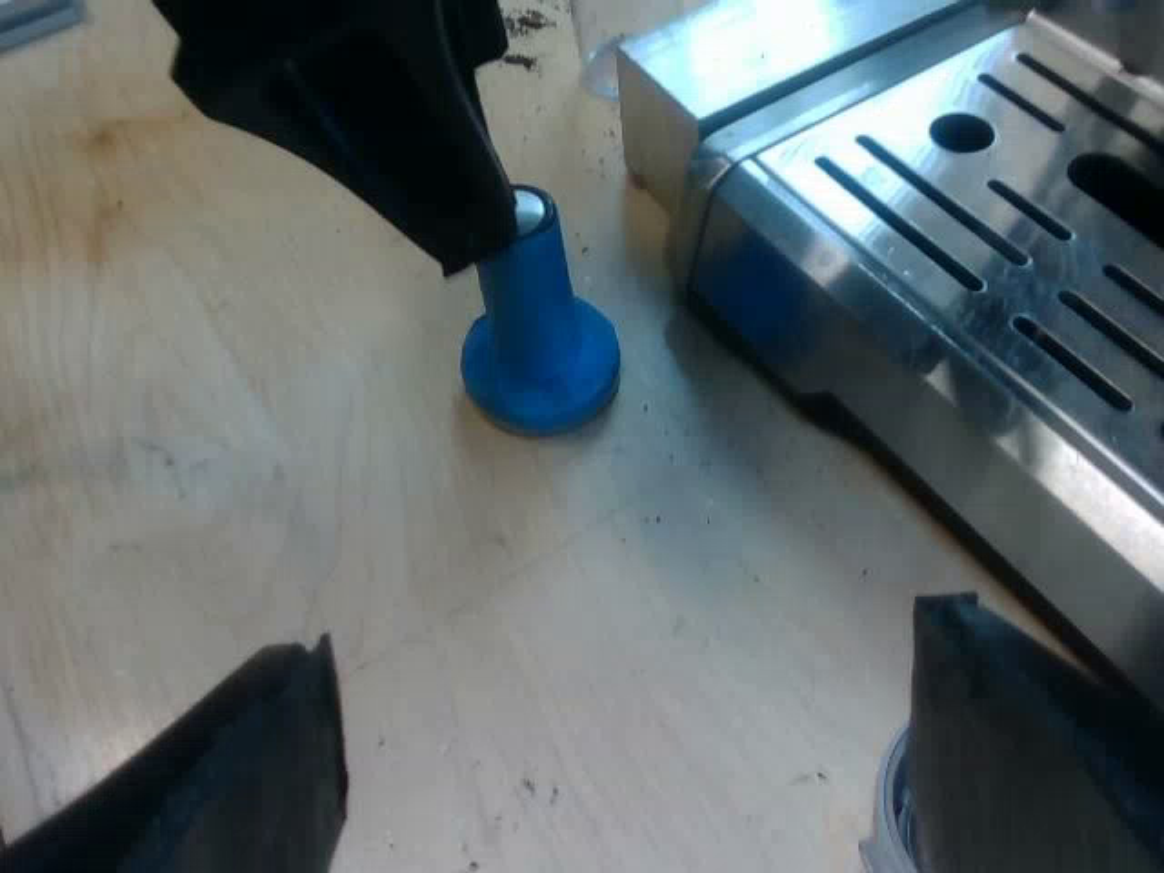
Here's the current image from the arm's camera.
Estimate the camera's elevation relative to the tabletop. 0.269 m
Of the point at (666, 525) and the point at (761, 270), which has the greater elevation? the point at (761, 270)
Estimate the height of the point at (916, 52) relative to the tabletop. 0.053 m
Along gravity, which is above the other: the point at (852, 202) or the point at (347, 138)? the point at (347, 138)
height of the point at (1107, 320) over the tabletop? 0.056 m
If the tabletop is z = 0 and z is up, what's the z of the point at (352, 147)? 0.126 m
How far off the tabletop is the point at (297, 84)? 0.144 m
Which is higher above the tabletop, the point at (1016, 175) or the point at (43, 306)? the point at (1016, 175)
